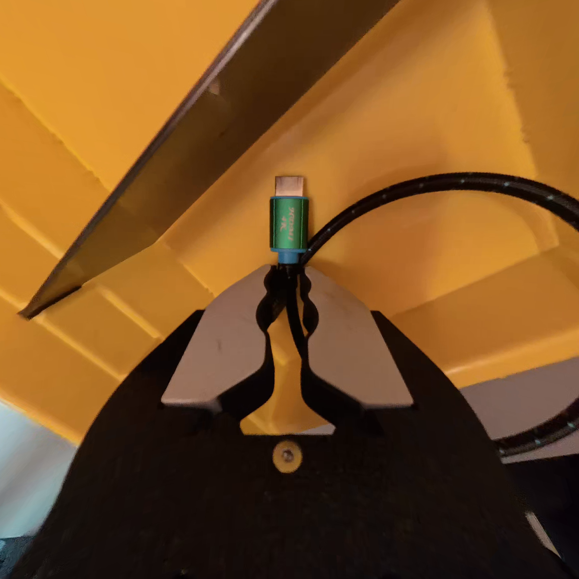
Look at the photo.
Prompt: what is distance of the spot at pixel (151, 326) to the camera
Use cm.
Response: 13.0 cm

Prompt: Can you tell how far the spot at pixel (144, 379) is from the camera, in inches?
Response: 2.7 in

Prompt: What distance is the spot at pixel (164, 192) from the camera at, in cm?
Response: 8.8 cm

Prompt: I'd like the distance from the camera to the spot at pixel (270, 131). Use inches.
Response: 4.6 in

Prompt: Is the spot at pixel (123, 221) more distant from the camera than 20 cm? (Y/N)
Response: N

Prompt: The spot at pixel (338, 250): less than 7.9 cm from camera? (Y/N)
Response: N

